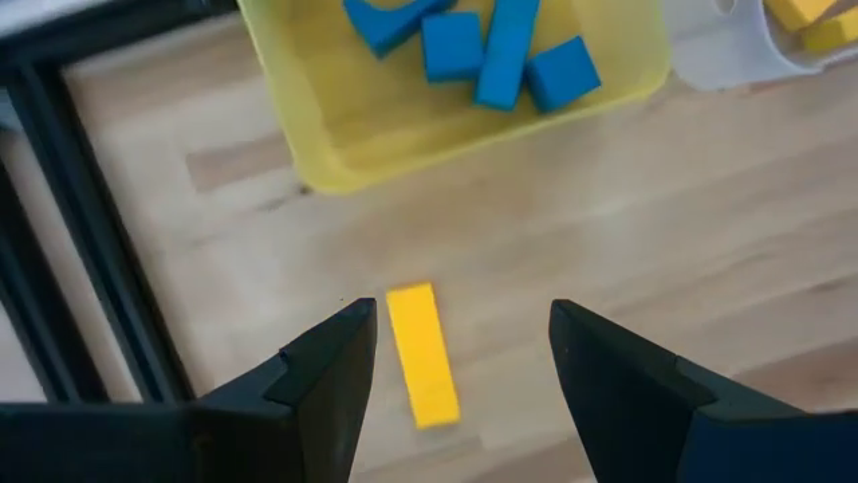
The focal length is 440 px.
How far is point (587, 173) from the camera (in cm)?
27.3
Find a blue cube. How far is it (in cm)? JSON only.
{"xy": [451, 28], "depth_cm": 23.1}
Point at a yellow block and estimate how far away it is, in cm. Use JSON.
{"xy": [416, 321], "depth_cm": 27.2}
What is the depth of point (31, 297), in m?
0.26
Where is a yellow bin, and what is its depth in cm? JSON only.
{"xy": [373, 125], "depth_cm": 26.6}
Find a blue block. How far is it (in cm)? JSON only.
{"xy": [561, 69], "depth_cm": 23.6}
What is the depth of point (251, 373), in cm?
6.7
